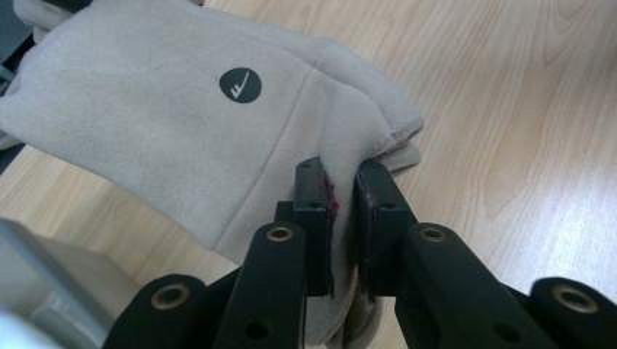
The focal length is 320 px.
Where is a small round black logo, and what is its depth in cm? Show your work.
Pixel: (240, 82)
Opposite edges: (220, 85), (261, 85)
Size in the image = 261 - 220 = 41 px
Physical size ≈ 1.8 cm
Depth = focal length · physical size / size in the image = 320 · 1.8 / 41 = 14.0 cm
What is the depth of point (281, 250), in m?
0.067
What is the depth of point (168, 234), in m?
0.267
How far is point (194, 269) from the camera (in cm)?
24.6
